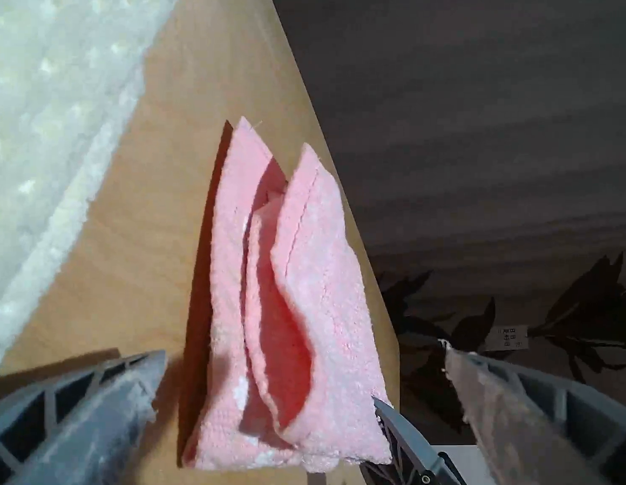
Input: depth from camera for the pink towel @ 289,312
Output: 193 millimeters
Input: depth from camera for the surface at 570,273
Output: 1352 millimeters
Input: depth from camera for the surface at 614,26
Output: 738 millimeters
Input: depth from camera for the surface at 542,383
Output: 81 millimeters
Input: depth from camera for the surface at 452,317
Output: 1297 millimeters
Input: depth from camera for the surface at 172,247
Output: 165 millimeters
